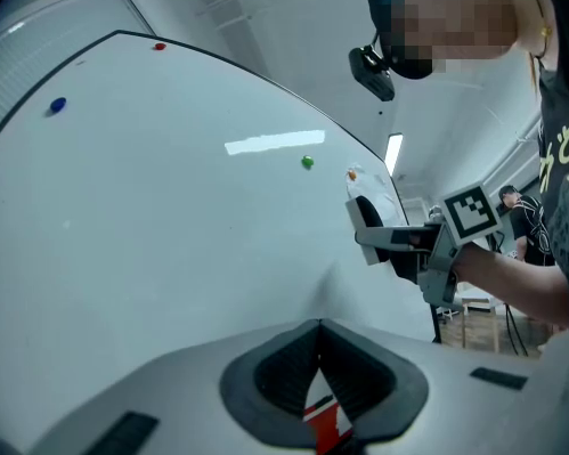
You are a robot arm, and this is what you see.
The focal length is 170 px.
### Along the viewing direction, how far away is the whiteboard at (156, 232)? [metres] Reply in plain English.
The distance from the camera to the whiteboard at (156, 232) is 0.172 metres.

### For this image, determine the depth of point (391, 277). [metres] Reply in plain English.
Judging by eye, point (391, 277) is 0.399 metres from the camera.

### Find the distance between point (328, 203) and the camera. [metres] Reply in plain English.
The depth of point (328, 203) is 0.369 metres.

### From the camera, how far is point (367, 321)? [metres] Reply in plain English.
The photo places point (367, 321) at a depth of 0.286 metres.

### Say the depth of point (157, 211). [metres] Reply in plain English.
Judging by eye, point (157, 211) is 0.181 metres from the camera.

### How far off is point (254, 221) from whoever took this picture? [metres] Reply in plain English.
Point (254, 221) has a depth from the camera of 0.248 metres.

### how far is point (391, 277) from the whiteboard at (156, 232) in real life
[metres] Reply in plain English.
Taking depth into account, the whiteboard at (156, 232) and point (391, 277) are 0.503 metres apart.

### Please tell me the depth of point (379, 129) as seen from the camera. [metres] Reply in plain English.
The estimated depth of point (379, 129) from the camera is 2.345 metres.

